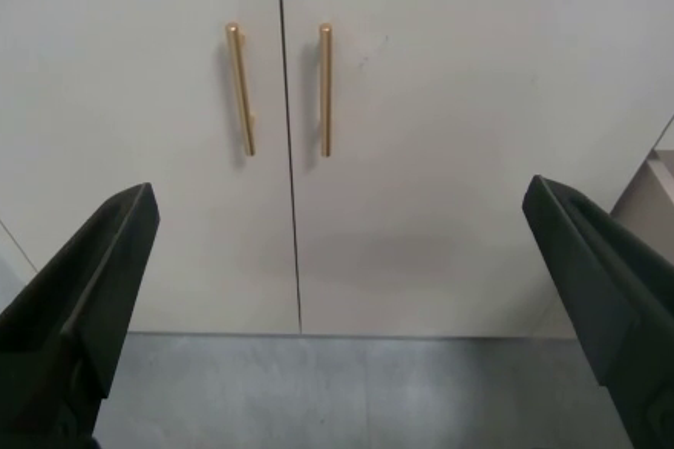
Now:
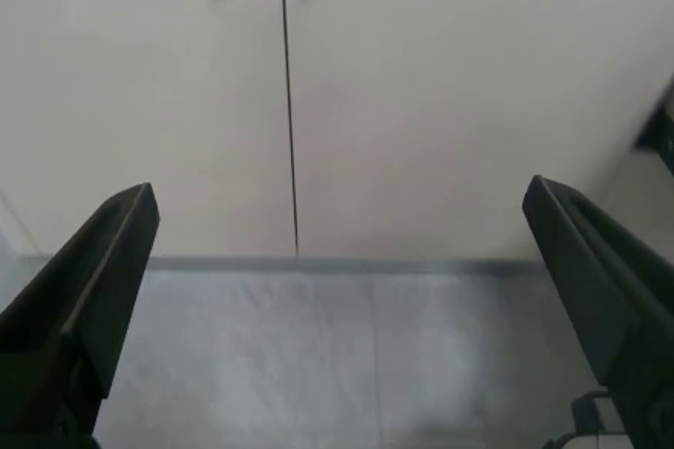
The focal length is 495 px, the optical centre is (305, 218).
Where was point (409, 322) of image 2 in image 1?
[396, 386]
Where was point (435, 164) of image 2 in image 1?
[416, 275]
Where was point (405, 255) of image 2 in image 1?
[392, 334]
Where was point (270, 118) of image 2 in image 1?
[280, 246]
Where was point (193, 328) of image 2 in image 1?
[210, 390]
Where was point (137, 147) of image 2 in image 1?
[169, 263]
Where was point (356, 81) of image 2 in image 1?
[350, 224]
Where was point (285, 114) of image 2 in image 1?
[292, 243]
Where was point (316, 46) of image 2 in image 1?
[318, 203]
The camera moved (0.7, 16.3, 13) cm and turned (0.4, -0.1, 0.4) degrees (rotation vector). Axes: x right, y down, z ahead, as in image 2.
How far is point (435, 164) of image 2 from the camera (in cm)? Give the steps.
Match in image 1: (416, 275)
Lens distortion: small
Corrected for the turn = (416, 275) rotated by (-0.4, 0.1, -0.4) degrees = (417, 278)
Disparity in y = 278 − 164 = 114 px
Pixels from centre = 278 − 218 = 60 px
Depth = (focal length × move down − pixels from centre × move ahead) ÷ disparity = (495 × 16.3 − 60 × 13) ÷ 114 = (8068.5 − 780) ÷ 114 = 7288.5 ÷ 114 = 63.9 cm
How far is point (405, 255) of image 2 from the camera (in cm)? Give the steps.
Match in image 1: (392, 334)
Lens distortion: small
Corrected for the turn = (392, 334) rotated by (-0.4, 0.1, -0.4) degrees = (394, 337)
Disparity in y = 337 − 255 = 82 px
Pixels from centre = 337 − 218 = 119 px
Depth = (focal length × move down − pixels from centre × move ahead) ÷ disparity = (495 × 16.3 − 119 × 13) ÷ 82 = (8068.5 − 1547) ÷ 82 = 6521.5 ÷ 82 = 79.5 cm
